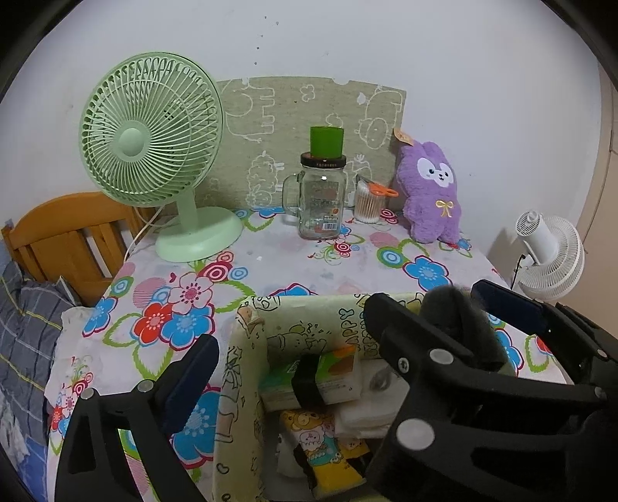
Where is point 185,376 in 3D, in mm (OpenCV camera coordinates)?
(-49, 41, 77)

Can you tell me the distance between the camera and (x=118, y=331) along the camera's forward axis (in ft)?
0.765

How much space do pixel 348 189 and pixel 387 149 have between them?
0.127 m

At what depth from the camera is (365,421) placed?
0.443ft

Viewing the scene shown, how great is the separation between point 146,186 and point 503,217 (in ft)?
2.948

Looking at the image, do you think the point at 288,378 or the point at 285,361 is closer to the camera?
the point at 288,378

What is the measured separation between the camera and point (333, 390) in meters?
0.147

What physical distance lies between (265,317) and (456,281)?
12.52 inches

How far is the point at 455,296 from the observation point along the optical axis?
0.107 metres

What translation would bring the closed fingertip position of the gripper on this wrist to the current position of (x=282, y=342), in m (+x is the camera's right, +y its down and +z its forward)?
(-0.023, 0.024, 0.056)

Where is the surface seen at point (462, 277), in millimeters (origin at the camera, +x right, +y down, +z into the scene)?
(256, 12, 344)

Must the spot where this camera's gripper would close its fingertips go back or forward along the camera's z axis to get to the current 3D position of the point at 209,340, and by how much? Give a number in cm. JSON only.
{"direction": "back", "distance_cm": 3.0}

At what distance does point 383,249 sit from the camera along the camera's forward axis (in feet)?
1.298

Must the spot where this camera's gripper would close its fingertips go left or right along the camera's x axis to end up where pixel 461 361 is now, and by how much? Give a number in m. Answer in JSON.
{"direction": "right", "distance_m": 0.043}

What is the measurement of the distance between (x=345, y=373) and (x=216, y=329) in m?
0.169

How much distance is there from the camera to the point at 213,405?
0.609 ft

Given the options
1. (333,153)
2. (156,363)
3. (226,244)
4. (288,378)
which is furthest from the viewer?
(226,244)

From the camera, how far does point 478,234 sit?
0.607 m

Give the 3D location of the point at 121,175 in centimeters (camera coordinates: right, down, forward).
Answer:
(-23.6, -11.7, 20.7)

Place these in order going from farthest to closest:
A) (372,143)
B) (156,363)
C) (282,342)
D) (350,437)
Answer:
(372,143)
(156,363)
(282,342)
(350,437)

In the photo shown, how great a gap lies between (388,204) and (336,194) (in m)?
0.194

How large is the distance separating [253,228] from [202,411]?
333 millimetres

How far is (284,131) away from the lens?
0.409 m

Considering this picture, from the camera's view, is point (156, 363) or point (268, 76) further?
point (268, 76)

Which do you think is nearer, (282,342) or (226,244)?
(282,342)

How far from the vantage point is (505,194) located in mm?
520

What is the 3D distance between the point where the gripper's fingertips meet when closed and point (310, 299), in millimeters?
39
